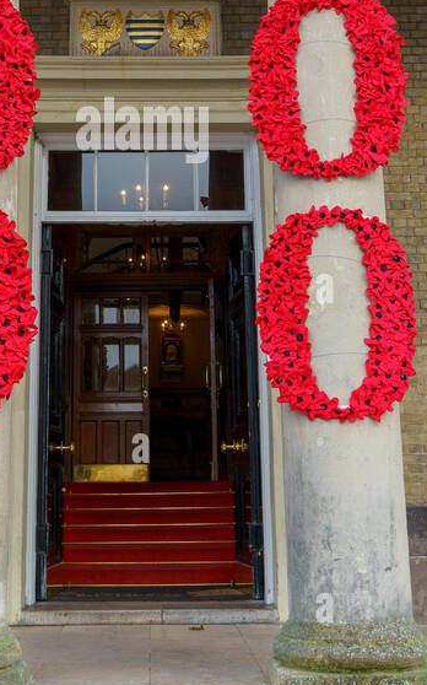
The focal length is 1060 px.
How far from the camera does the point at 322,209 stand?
629cm

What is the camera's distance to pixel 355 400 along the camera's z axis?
613 cm

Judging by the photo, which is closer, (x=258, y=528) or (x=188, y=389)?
(x=258, y=528)

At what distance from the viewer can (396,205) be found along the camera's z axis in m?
9.35

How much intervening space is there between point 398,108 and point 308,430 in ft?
6.62

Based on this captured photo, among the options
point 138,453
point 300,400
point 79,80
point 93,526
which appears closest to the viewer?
point 300,400

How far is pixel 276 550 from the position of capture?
9039 millimetres

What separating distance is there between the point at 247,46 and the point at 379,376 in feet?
14.3

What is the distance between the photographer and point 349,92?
640cm

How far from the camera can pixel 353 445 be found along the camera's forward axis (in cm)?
615

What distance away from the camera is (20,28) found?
637 cm

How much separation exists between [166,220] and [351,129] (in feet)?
10.3

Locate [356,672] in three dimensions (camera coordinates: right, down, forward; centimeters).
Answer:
(74, 170, 595)

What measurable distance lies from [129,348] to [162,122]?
4632mm

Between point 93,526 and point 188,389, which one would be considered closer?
point 93,526

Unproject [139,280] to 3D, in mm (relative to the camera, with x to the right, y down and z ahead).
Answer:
(-920, -771, 13160)

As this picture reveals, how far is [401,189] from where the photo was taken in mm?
9386

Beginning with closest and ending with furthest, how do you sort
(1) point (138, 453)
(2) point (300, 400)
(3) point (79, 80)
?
(2) point (300, 400) → (3) point (79, 80) → (1) point (138, 453)

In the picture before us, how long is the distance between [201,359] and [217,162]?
6274mm

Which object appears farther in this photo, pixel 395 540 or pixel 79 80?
pixel 79 80

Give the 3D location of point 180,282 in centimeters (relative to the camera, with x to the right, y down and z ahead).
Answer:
(-41, -75, 1325)

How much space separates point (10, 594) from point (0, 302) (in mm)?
3456

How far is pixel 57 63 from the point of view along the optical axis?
9.03m
